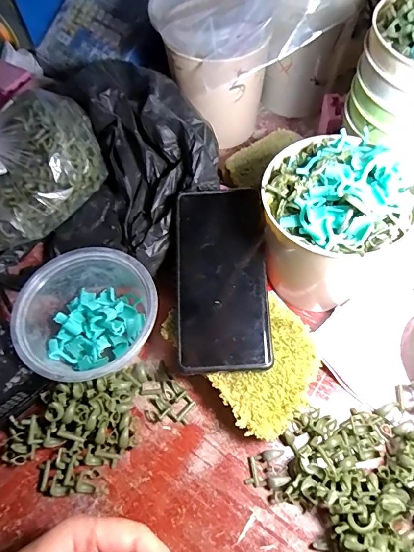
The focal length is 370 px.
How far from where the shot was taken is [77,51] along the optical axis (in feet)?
1.716

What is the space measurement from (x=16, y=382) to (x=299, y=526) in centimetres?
24.3

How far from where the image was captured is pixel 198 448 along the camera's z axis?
30.9cm

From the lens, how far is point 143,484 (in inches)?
11.73

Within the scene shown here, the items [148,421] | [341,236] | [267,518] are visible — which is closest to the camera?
[341,236]

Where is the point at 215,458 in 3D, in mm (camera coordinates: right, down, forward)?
(7, 150, 305)

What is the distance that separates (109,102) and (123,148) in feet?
0.158

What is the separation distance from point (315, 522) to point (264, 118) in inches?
17.87

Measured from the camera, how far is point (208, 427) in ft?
1.040

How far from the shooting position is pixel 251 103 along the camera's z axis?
0.431m

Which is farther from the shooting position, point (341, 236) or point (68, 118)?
point (68, 118)

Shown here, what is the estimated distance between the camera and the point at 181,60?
37.9cm

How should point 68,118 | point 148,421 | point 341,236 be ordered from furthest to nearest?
point 68,118 → point 148,421 → point 341,236

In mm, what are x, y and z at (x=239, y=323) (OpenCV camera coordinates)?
(26, 38, 302)

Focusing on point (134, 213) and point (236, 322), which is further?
point (134, 213)

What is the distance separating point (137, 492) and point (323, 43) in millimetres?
475

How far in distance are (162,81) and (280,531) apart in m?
0.426

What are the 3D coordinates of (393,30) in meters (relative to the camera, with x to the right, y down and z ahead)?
(0.131, -0.172, 0.262)

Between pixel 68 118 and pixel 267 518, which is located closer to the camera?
pixel 267 518

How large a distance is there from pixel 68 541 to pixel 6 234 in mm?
269

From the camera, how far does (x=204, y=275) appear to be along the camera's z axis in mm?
319

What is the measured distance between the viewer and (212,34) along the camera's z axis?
1.137 ft

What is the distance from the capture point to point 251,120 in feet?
1.499
